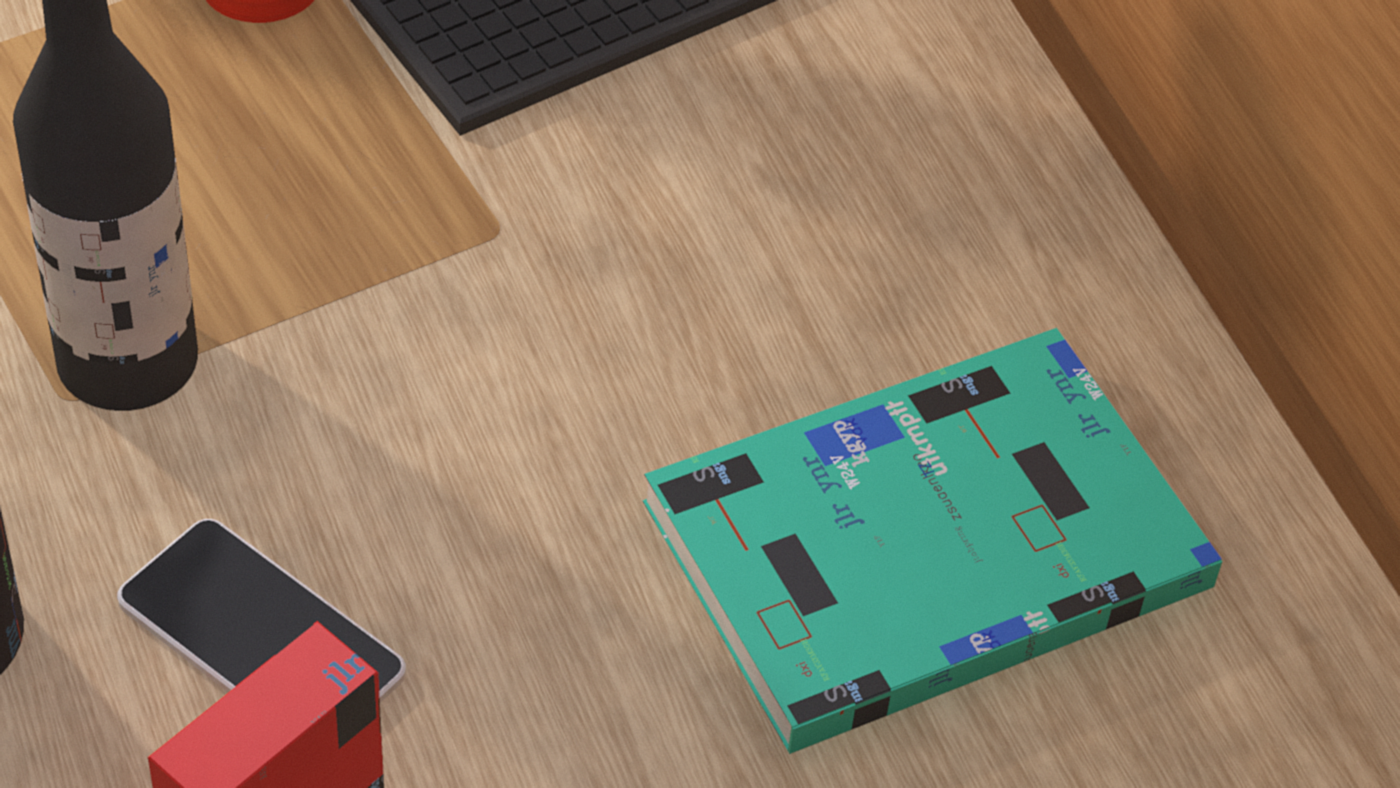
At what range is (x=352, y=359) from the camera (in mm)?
1633

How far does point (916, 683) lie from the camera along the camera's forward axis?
1.50 m

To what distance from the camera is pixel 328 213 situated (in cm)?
169.8

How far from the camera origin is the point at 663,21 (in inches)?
70.42

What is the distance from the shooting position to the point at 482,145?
173.8 centimetres

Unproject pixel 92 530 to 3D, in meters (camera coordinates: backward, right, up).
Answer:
(-1.554, -0.313, -0.070)

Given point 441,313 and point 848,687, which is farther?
point 441,313

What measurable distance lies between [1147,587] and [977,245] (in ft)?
0.86

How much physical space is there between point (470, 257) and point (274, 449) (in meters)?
0.17

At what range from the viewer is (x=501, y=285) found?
65.83 inches

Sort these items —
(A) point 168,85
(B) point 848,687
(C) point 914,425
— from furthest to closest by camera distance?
(A) point 168,85 > (C) point 914,425 > (B) point 848,687

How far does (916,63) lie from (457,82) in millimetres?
275

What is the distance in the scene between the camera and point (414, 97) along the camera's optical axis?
5.769 ft

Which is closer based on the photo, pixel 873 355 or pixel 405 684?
pixel 405 684

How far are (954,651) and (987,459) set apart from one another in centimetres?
12.4

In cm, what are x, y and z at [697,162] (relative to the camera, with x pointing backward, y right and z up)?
(-173.8, -0.1, 13.3)

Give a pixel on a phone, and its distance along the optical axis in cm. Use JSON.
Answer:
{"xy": [237, 608], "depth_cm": 151.8}

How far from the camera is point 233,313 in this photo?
1649 millimetres
